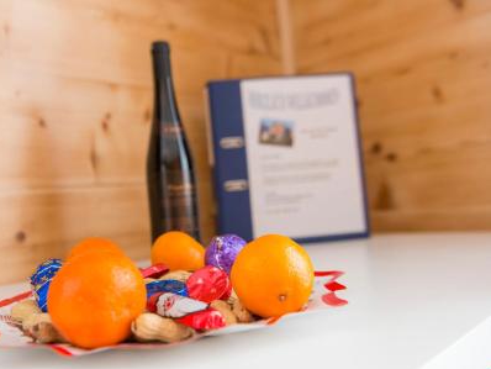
1. Across, is the orange at pixel (96, 299) bigger than 0.03 meters?
(A) Yes (B) No
A
2. Grasp planning: width of the blue and white folder?
(A) 0.292 meters (B) 0.197 meters
A
3. what depth is the blue and white folder at
(A) 3.358 meters (B) 2.103 meters (C) 5.364 meters (D) 1.316 meters
D
4. Which would the camera see as farther away: the orange at pixel (96, 299) or the wine bottle at pixel (169, 157)?
(A) the wine bottle (B) the orange
A
